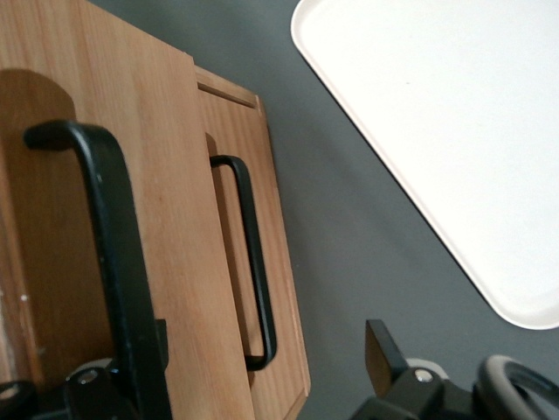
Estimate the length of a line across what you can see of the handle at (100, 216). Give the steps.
Physical size ≈ 9.6 cm
Edges: (63, 121), (164, 377)
Size in the image = sqrt((164 - 63)^2 + (377 - 121)^2) = 275 px
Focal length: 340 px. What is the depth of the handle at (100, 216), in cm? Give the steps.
Depth = focal length * physical size / size in the image = 340 * 9.6 / 275 = 11.9 cm
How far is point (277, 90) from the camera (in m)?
0.372
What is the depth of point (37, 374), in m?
0.120
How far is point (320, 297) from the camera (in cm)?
37.7
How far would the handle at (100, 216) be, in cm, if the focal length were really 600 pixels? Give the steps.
Depth = focal length * physical size / size in the image = 600 * 9.6 / 275 = 20.9 cm
